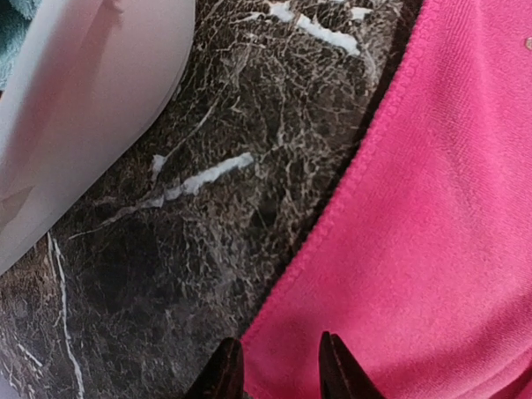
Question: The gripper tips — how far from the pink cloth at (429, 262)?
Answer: 5.9 cm

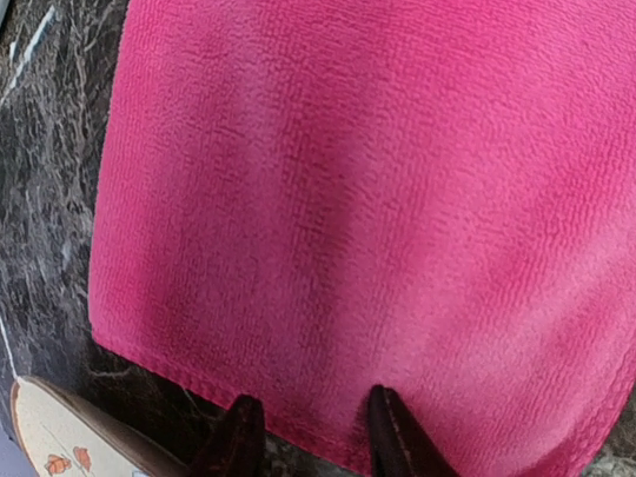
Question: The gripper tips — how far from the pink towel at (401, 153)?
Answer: 6.6 cm

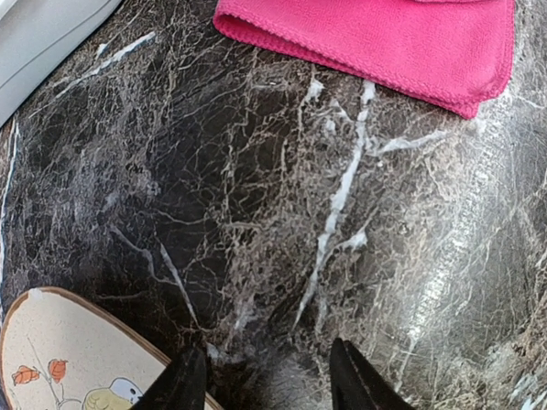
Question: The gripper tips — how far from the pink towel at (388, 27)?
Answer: 14.7 cm

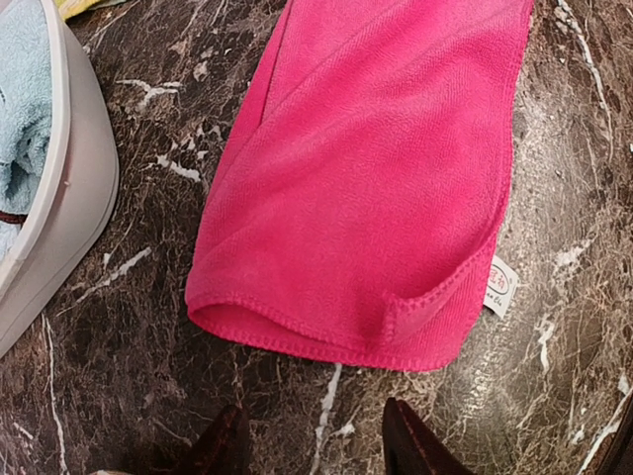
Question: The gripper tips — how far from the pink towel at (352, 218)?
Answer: 9.5 cm

